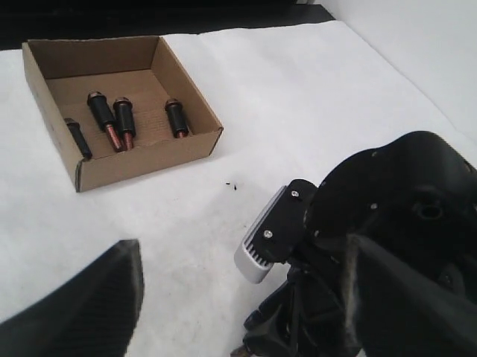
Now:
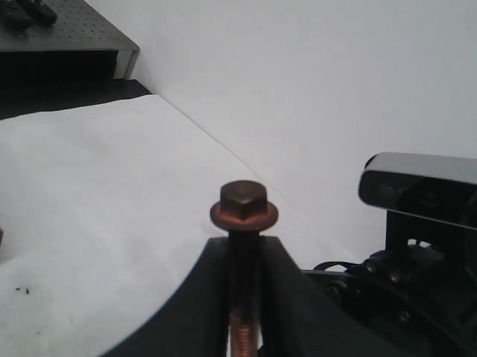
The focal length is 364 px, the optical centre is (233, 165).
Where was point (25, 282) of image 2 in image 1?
[234, 179]
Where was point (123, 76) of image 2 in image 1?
[306, 1]
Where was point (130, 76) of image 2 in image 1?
[314, 2]
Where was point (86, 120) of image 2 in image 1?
[277, 40]
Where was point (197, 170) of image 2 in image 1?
[384, 106]
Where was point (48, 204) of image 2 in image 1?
[248, 115]
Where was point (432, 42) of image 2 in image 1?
out of view
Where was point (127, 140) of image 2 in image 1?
[314, 64]
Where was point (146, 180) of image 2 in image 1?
[333, 107]
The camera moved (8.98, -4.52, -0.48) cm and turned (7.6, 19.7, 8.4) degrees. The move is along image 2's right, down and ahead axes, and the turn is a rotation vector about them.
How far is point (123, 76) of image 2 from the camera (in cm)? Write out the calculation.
Match in image 1: (306, 1)
Lens distortion: small
Corrected for the turn = (306, 1) rotated by (-7.6, -19.7, -8.4) degrees = (159, 57)
Disparity in x = 159 - 123 = 36 px
Pixels from centre = 159 - 233 = -74 px
Depth = (focal length * move right - pixels from centre * move ahead) / disparity = (364 * 8.98 - (-74) * (-0.48)) / 36 = (3268.72 - 35.52) / 36 = 3233.2 / 36 = 89.8 cm
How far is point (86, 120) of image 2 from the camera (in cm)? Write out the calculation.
Match in image 1: (277, 40)
Lens distortion: small
Corrected for the turn = (277, 40) rotated by (-7.6, -19.7, -8.4) degrees = (136, 94)
Disparity in x = 136 - 86 = 50 px
Pixels from centre = 136 - 233 = -97 px
Depth = (focal length * move right - pixels from centre * move ahead) / disparity = (364 * 8.98 - (-97) * (-0.48)) / 50 = (3268.72 - 46.56) / 50 = 3222.16 / 50 = 64.4 cm
